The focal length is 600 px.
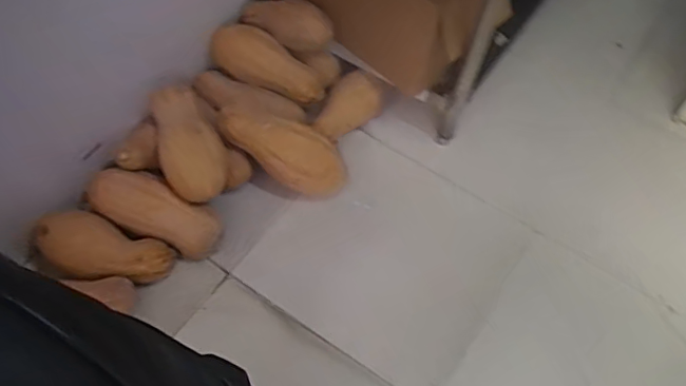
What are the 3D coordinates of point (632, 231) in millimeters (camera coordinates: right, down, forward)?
(768, 102, 1594)

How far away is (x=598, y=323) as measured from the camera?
149.4cm

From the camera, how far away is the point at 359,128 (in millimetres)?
1724

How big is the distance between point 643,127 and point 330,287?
1.026 metres

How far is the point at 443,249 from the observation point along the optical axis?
5.216 feet

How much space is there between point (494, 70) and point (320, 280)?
0.801 m

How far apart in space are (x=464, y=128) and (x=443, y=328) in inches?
23.85

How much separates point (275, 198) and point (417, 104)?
0.477m

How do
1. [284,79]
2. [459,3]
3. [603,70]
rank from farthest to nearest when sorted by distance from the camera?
[603,70], [284,79], [459,3]

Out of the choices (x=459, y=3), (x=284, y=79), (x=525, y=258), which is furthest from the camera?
(x=284, y=79)

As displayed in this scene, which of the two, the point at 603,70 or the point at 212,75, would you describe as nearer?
the point at 212,75

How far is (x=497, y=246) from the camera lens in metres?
1.594

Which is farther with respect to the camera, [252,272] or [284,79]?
[284,79]

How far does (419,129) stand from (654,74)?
920mm

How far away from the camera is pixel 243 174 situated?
1.586 m

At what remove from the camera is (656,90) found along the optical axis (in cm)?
200.1

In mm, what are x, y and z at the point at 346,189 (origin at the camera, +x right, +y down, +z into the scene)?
(10, -10, 1604)

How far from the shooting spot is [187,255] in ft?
4.914

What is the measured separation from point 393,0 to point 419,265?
2.380ft

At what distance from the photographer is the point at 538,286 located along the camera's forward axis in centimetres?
152.7

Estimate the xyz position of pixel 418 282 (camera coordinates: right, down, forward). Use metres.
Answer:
(0.194, 0.229, 1.545)

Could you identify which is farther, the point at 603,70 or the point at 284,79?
the point at 603,70

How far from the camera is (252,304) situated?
149.9cm
